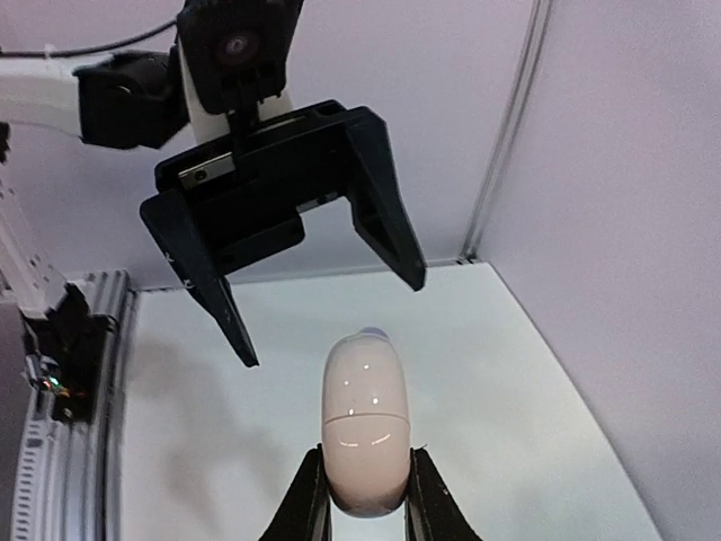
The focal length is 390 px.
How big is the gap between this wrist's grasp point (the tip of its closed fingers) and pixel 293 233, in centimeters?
13.5

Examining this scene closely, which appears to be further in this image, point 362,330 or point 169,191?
point 362,330

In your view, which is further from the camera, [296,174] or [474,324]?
[474,324]

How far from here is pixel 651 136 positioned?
391mm

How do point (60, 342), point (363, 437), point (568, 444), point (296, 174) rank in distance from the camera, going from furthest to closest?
point (568, 444), point (60, 342), point (296, 174), point (363, 437)

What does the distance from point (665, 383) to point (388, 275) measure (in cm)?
51.7

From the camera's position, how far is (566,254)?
58.4 cm

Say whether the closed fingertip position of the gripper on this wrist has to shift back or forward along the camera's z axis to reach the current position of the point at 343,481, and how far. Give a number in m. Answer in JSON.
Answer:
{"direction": "back", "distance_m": 0.019}

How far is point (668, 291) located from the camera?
394 millimetres

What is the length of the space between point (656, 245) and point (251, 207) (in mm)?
501

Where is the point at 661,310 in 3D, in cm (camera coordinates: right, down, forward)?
(40.2, 5.5, 40.4)

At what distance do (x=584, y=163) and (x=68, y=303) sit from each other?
2.534 ft

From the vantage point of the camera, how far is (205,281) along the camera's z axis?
0.451 feet

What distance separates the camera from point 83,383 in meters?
0.442

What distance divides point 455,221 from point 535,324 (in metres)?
0.276

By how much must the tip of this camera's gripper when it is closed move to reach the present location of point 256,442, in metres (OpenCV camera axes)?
(-0.138, 0.171, 0.358)

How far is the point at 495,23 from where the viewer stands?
0.531 metres

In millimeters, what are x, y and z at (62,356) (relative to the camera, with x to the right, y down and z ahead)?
(-403, 118, 398)

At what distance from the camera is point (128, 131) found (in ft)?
0.693

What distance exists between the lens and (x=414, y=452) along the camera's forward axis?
0.086m

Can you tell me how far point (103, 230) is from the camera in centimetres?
58.6

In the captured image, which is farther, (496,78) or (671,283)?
(496,78)

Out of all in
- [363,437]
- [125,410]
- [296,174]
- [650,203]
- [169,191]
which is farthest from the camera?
[125,410]

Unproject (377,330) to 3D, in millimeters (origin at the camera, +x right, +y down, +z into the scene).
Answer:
(26, 101, 624)

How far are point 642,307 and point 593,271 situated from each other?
0.108 m

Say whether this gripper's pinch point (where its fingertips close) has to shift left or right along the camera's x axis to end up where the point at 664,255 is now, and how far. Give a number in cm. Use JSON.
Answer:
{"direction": "right", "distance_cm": 39.7}

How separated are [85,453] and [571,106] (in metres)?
0.885
